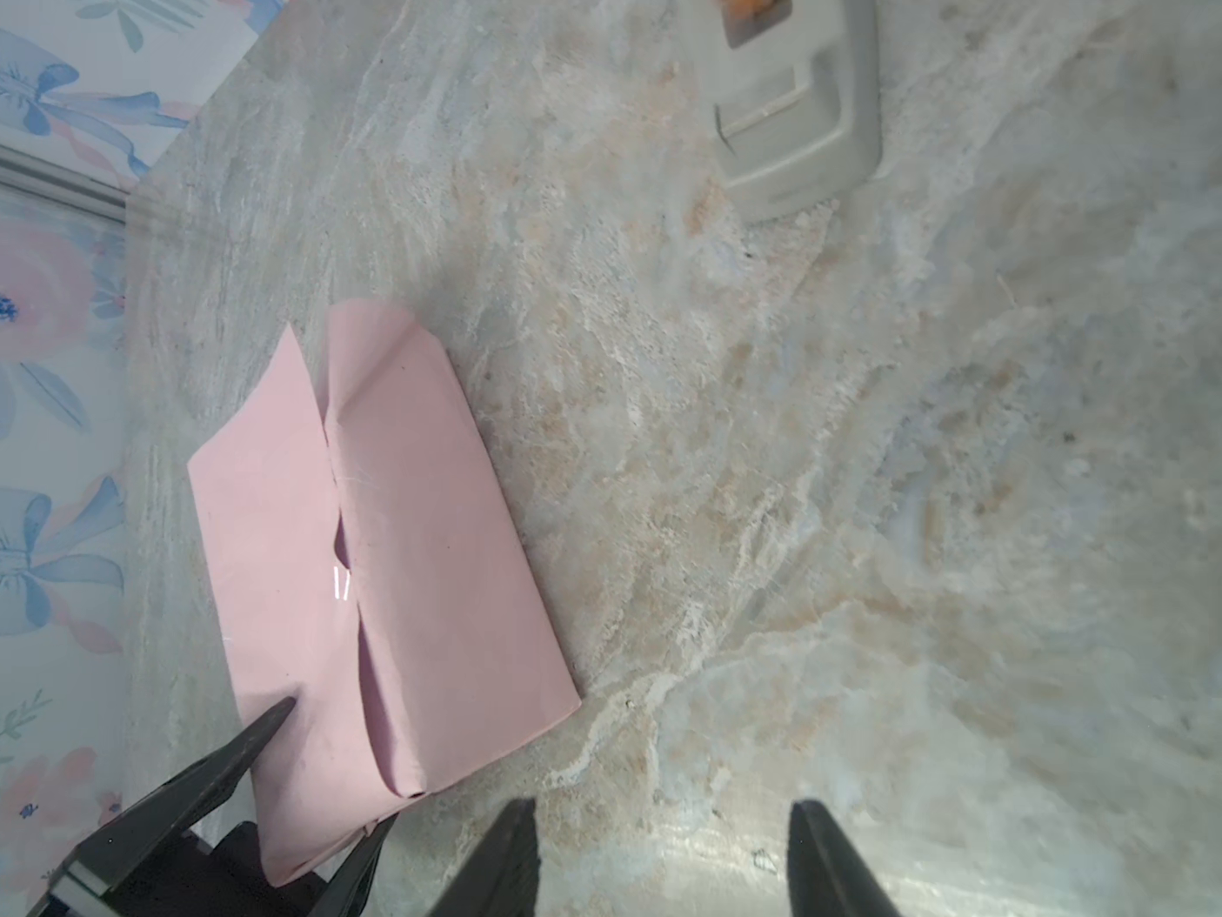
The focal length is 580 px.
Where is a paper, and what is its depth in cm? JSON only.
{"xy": [408, 642], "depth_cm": 21.6}
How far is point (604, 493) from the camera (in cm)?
26.2
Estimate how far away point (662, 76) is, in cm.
25.1
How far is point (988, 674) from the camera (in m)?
0.177
